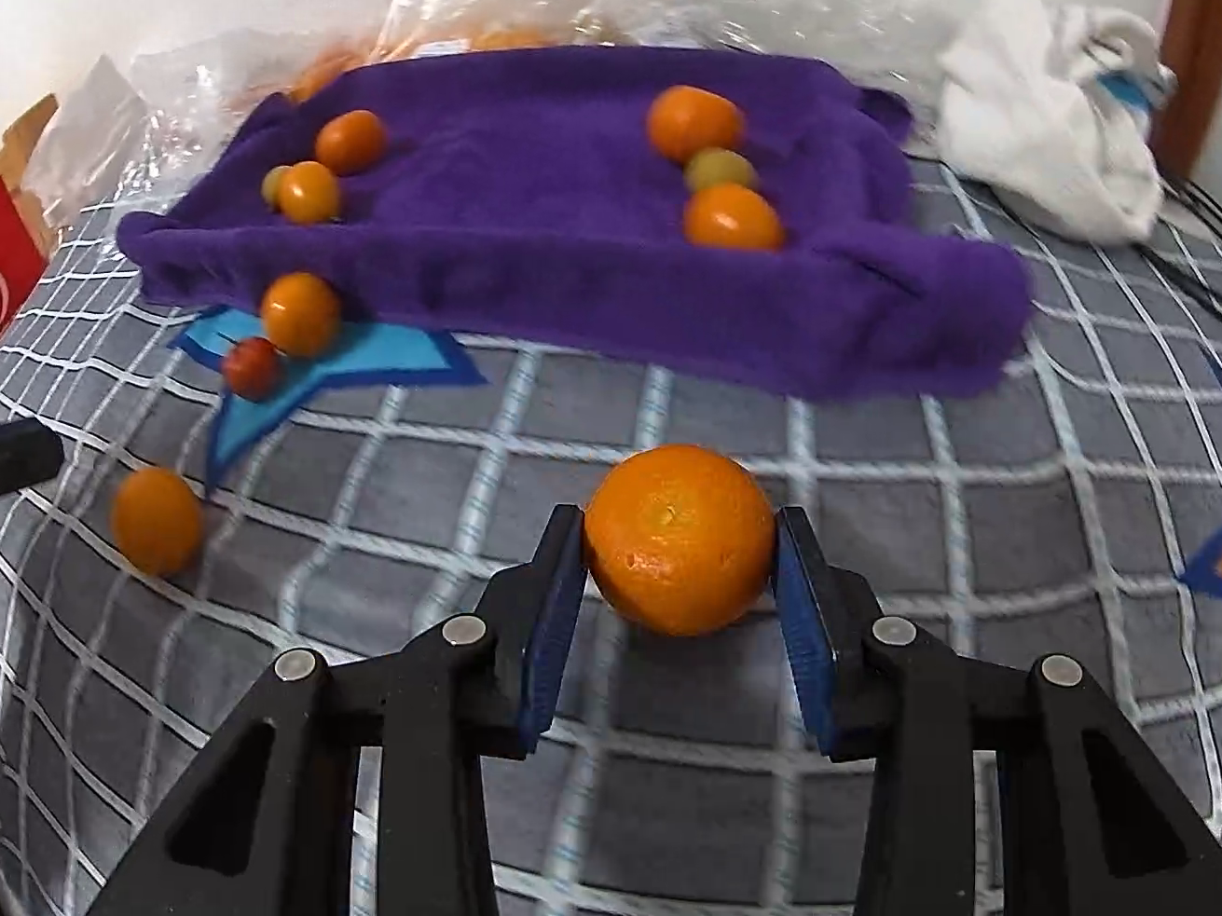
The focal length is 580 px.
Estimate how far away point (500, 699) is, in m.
0.066
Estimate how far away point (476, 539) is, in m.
0.138
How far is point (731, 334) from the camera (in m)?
0.167
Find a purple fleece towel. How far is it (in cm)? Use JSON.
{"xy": [538, 209], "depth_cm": 23.4}
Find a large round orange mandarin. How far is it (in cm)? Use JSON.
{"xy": [679, 551], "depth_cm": 9.9}
